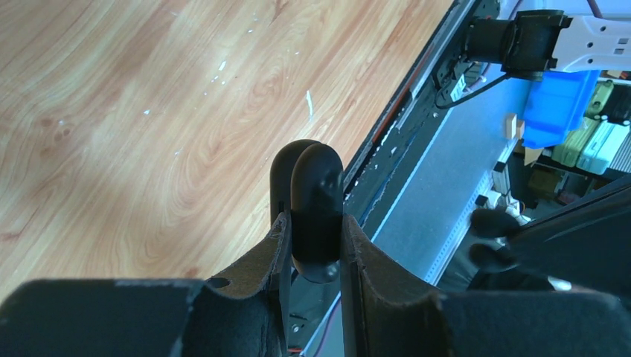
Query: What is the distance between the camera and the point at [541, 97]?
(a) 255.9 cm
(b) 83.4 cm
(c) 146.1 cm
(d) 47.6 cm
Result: (b)
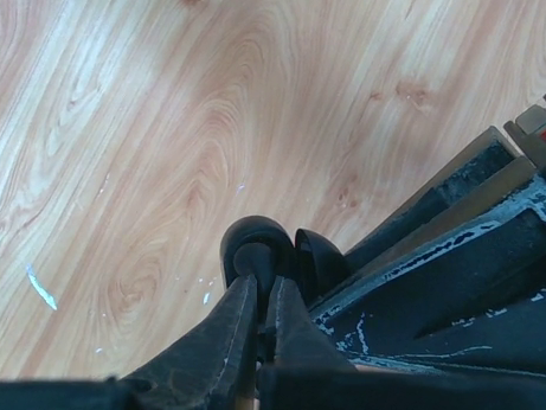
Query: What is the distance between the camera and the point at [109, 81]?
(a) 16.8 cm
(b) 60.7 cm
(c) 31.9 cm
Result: (c)
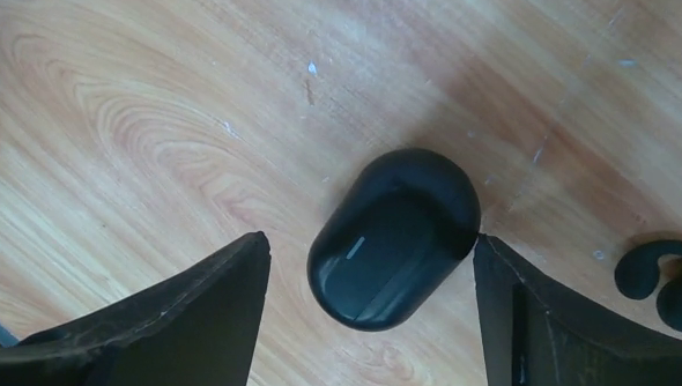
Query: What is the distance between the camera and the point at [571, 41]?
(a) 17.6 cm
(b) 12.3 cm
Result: (b)
